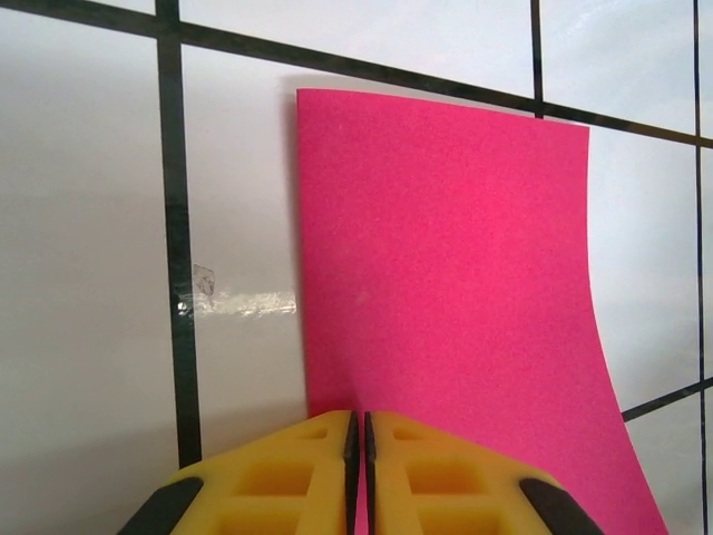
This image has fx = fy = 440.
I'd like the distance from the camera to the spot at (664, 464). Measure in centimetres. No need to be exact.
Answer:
16cm from the camera.
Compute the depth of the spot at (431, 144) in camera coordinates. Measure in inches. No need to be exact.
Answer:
Its depth is about 4in.
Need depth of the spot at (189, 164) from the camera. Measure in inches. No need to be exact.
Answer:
Approximately 3in.
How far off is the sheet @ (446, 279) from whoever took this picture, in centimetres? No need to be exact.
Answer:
It's about 11cm away.
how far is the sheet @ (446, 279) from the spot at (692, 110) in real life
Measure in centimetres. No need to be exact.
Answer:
The distance is about 15cm.
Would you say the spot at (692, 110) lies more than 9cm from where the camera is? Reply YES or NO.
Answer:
YES.
